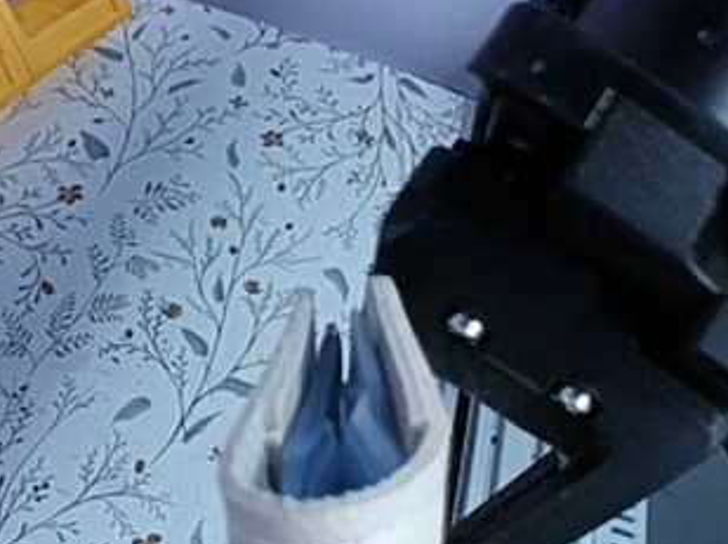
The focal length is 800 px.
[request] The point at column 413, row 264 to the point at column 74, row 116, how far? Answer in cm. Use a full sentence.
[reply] As the crow flies, the point at column 413, row 264 to the point at column 74, row 116 is 50.7 centimeters.
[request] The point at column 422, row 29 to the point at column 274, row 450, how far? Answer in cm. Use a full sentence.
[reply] As the crow flies, the point at column 422, row 29 to the point at column 274, row 450 is 72.9 centimeters.
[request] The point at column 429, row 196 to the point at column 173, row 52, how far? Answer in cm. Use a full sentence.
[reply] As the crow flies, the point at column 429, row 196 to the point at column 173, row 52 is 57.0 centimeters.
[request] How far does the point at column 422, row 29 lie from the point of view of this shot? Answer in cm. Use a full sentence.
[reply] The point at column 422, row 29 sits 74.8 centimeters from the camera.
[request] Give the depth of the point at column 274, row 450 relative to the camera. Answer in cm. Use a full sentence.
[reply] From the viewpoint of this photo, the point at column 274, row 450 is 6.6 centimeters away.
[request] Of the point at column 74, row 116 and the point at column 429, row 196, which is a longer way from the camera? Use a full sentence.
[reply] Of the point at column 74, row 116 and the point at column 429, row 196, the one sitting further away is the point at column 74, row 116.
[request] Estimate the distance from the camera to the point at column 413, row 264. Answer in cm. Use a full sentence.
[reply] The point at column 413, row 264 sits 12.5 centimeters from the camera.
